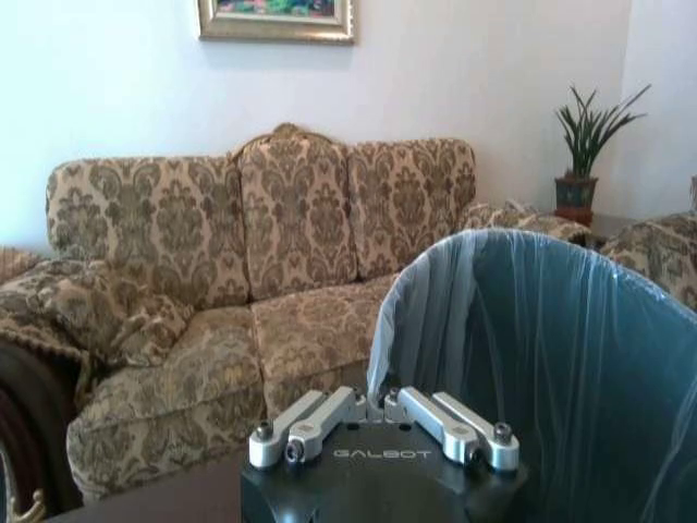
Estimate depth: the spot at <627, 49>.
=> Approx. 262 centimetres.
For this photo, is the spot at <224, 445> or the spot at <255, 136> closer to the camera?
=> The spot at <224, 445>.
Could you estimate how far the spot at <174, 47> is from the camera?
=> Approx. 171 centimetres.
